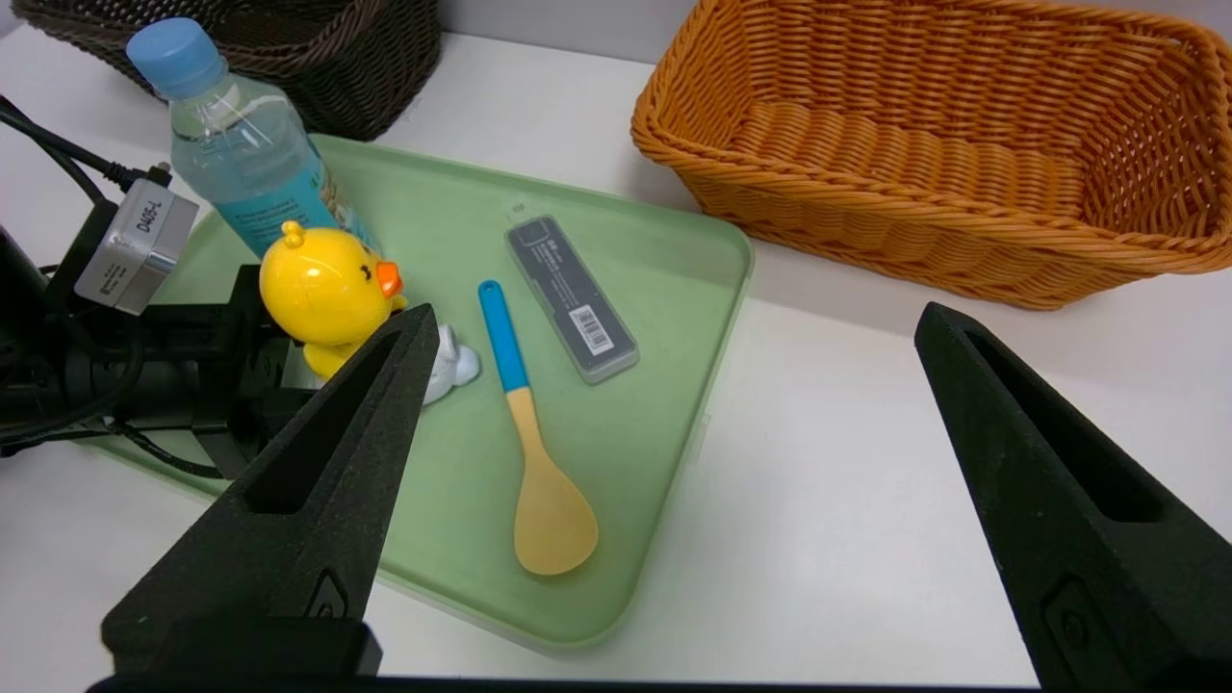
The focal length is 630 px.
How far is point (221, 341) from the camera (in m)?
0.287
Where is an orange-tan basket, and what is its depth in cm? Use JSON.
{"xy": [973, 145], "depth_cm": 41.9}
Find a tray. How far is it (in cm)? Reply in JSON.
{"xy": [669, 258], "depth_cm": 40.0}
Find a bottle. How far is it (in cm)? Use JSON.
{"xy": [245, 160], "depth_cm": 29.9}
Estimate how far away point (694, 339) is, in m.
0.366
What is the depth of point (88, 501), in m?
0.347
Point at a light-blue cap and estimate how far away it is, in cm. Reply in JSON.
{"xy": [173, 51], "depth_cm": 26.4}
